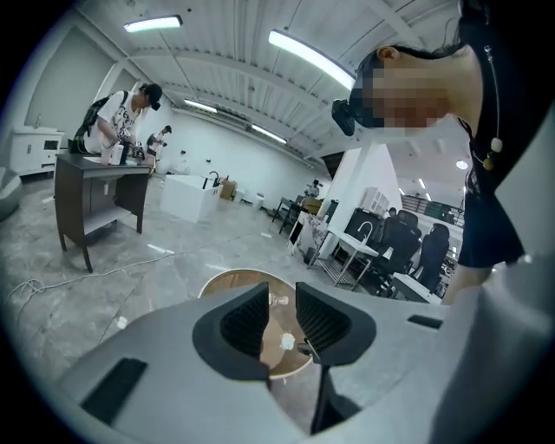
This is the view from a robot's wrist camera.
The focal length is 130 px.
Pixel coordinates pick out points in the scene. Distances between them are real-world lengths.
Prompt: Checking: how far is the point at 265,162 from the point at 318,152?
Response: 202.2 cm.

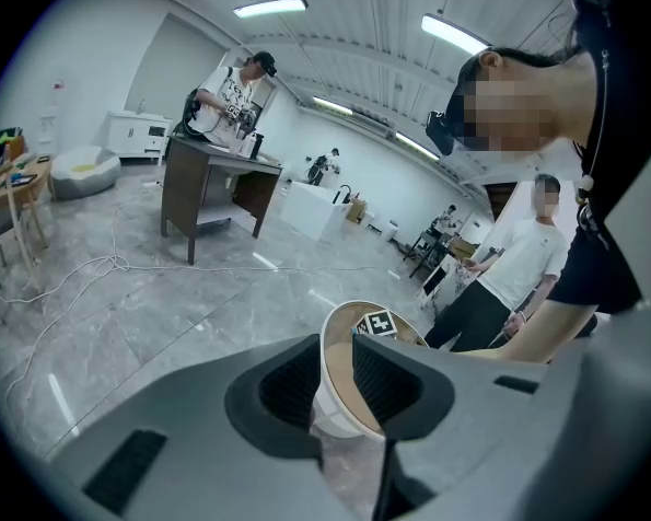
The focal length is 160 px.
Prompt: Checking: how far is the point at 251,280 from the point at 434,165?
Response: 516.0 cm.

